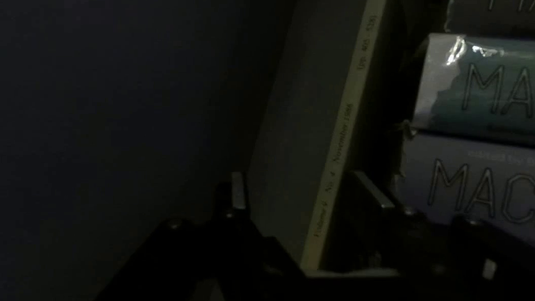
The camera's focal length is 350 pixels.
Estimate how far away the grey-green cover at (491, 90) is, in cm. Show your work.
Physical span ≈ 4.0 cm
Edges: (486, 138), (497, 39)
Span in the image = √((497 − 486)² + (138 − 39)²) = 100 px
Depth = focal length × physical span ÷ span in the image = 350 × 4.0 ÷ 100 = 14.0 cm
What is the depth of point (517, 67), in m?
0.134
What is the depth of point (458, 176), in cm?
14.1
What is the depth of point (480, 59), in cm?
13.8
